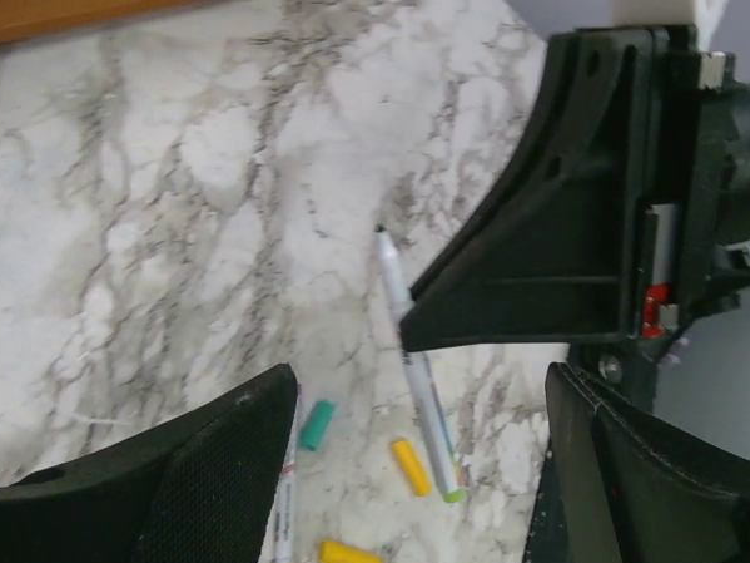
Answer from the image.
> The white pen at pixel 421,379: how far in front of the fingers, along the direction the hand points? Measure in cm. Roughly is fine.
Something like 4cm.
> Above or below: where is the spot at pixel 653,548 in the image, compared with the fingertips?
In the image, the spot at pixel 653,548 is below the fingertips.
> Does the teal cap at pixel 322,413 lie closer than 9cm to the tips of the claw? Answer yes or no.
No.
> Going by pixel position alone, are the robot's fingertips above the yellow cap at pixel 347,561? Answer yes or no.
Yes.
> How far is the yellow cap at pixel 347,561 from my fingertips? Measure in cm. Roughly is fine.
Looks like 22cm.
